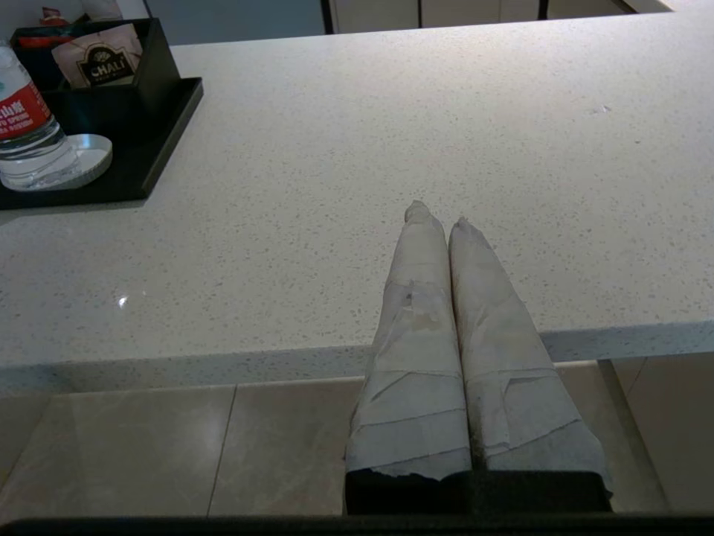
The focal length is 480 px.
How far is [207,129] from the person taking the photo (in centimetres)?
58.8

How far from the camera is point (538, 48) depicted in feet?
2.127

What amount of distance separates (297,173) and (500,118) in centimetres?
23.7

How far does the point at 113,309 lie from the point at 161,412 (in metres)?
0.995

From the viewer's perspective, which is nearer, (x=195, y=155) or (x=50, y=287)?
(x=50, y=287)

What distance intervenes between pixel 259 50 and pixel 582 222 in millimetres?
559

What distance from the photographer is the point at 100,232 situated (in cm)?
47.1

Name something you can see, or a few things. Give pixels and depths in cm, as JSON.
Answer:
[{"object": "tray", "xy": [151, 160], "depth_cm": 53.7}]

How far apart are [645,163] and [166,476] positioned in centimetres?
118.1

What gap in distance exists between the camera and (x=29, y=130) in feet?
1.555

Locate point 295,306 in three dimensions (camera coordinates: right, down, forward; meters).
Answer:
(-0.046, 0.030, 0.378)

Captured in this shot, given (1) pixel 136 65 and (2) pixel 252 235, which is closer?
(2) pixel 252 235

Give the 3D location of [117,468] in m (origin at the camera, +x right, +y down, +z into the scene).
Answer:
(-0.566, 0.479, 1.191)

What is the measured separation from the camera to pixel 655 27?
65.9 cm

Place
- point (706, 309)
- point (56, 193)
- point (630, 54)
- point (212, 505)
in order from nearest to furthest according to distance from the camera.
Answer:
point (706, 309) < point (56, 193) < point (630, 54) < point (212, 505)

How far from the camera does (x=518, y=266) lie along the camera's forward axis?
37.5 centimetres

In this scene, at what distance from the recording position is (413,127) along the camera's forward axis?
0.540 m

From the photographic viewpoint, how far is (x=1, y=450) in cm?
119.6
